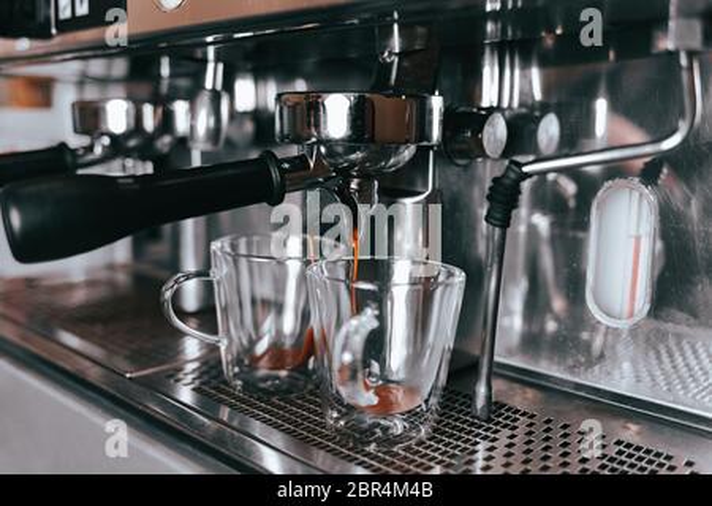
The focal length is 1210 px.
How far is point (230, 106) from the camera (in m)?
0.803
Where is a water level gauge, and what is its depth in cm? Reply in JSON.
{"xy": [622, 253], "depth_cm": 61.7}
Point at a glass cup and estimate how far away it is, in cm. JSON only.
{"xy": [383, 343], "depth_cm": 55.0}
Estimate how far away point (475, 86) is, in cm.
66.0
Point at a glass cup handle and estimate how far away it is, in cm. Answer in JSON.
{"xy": [353, 359], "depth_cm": 55.1}
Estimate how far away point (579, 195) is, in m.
0.628
